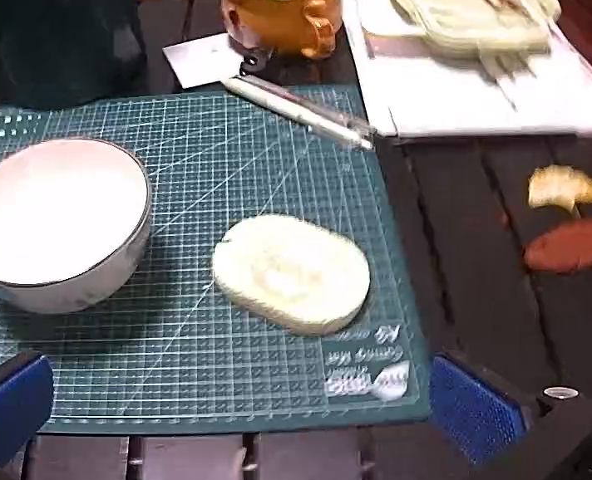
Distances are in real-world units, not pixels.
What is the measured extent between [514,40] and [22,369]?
1.649 feet

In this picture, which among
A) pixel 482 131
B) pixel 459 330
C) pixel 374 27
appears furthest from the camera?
pixel 374 27

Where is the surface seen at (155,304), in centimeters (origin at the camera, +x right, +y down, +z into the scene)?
(-8.4, 3.9, 36.5)

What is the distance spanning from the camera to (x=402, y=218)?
0.415 metres

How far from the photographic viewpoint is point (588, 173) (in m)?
0.448

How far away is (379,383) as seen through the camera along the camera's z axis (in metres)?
0.332

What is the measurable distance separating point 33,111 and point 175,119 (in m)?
0.129

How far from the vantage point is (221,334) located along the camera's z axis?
13.84 inches

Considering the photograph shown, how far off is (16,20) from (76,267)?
247 mm

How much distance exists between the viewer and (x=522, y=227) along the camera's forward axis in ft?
1.349

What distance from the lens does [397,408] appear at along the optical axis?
321 millimetres

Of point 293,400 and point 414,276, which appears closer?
point 293,400

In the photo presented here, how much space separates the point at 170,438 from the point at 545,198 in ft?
0.999

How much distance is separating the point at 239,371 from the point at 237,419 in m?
0.029

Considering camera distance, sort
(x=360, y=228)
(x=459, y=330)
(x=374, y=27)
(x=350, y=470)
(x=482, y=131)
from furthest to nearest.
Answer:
(x=374, y=27) → (x=482, y=131) → (x=360, y=228) → (x=459, y=330) → (x=350, y=470)

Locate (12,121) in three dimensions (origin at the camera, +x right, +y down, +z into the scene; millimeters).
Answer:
(-239, -100, 480)

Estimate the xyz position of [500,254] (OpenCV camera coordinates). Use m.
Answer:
(0.136, 0.010, 0.397)

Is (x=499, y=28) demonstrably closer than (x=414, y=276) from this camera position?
No

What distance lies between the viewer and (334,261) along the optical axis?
0.369 m

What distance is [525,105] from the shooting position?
1.591 ft

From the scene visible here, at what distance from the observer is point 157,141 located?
0.462 meters

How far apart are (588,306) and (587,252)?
0.043 meters

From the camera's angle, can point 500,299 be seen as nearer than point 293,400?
No
